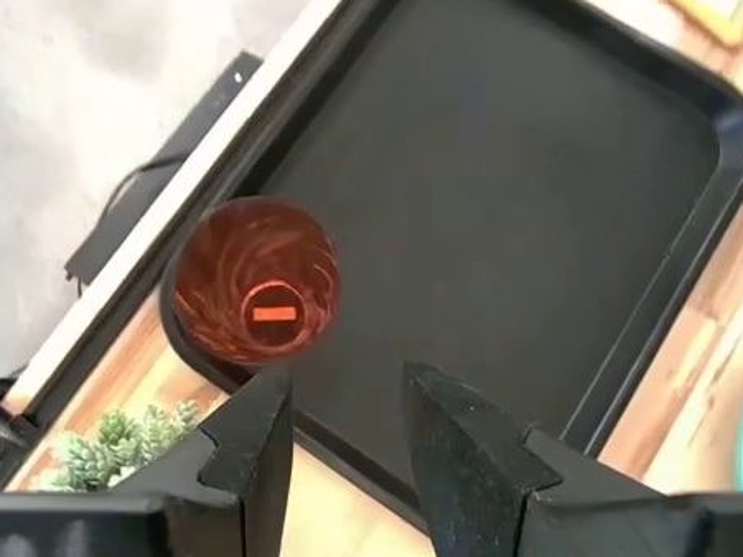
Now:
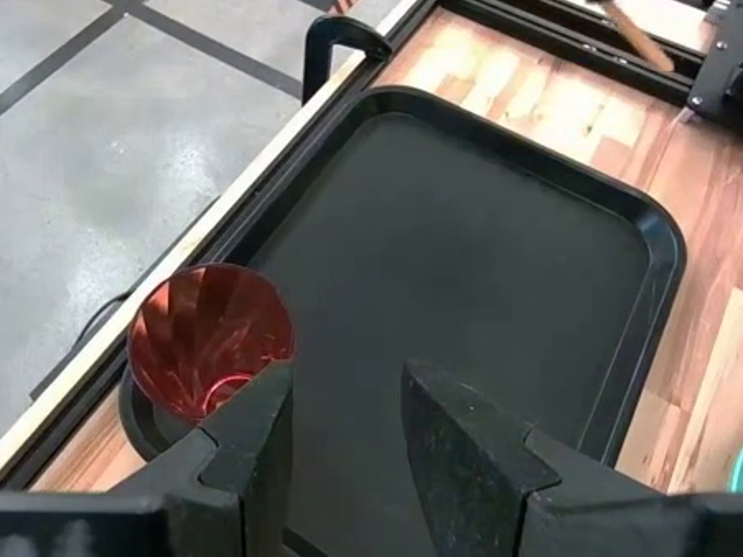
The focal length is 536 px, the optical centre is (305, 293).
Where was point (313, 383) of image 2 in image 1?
[351, 288]
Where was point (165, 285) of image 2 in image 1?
[210, 221]
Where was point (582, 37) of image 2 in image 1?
out of view
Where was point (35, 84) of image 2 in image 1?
out of view
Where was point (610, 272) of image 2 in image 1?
[672, 175]
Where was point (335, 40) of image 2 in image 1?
out of view
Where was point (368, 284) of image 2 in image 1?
[410, 183]
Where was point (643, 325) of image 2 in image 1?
[697, 236]
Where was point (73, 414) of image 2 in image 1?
[117, 317]
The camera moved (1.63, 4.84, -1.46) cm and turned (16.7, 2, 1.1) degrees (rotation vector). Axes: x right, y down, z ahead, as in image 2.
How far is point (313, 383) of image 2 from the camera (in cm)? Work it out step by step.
In image 1: (351, 288)
Lens distortion: small
With the camera's turn undone = (351, 288) rotated by (-16.7, -2, -1.1) degrees = (335, 447)
Shift in y = 447 - 383 = 64 px
Pixels from centre = 447 - 293 = 154 px
Depth = (focal length * move down - pixels from centre * move ahead) / shift = (536 * 4.84 - 154 * (-1.46)) / 64 = (2594.24 - (-224.84)) / 64 = 2819.08 / 64 = 44.0 cm
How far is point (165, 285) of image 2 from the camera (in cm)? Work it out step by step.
In image 1: (210, 221)
Lens distortion: small
With the camera's turn undone = (210, 221) rotated by (-16.7, -2, -1.1) degrees = (190, 380)
Shift in y = 380 - 285 = 95 px
Pixels from centre = 380 - 293 = 87 px
Depth = (focal length * move down - pixels from centre * move ahead) / shift = (536 * 4.84 - 87 * (-1.46)) / 95 = (2594.24 - (-127.02)) / 95 = 2721.26 / 95 = 28.6 cm
